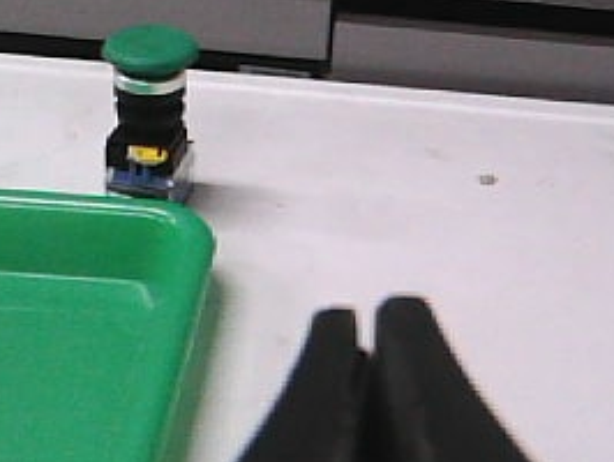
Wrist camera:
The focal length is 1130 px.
[INFO] camera-to-pixel (x=545, y=225) distance: 0.508 meters
[INFO] distance camera to pixel (x=490, y=391): 0.415 meters
[INFO] pixel (x=146, y=308) observed depth: 0.449 meters
[INFO] camera-to-pixel (x=282, y=301) distance: 0.454 meters
[INFO] pixel (x=490, y=377) depth value: 0.421 meters
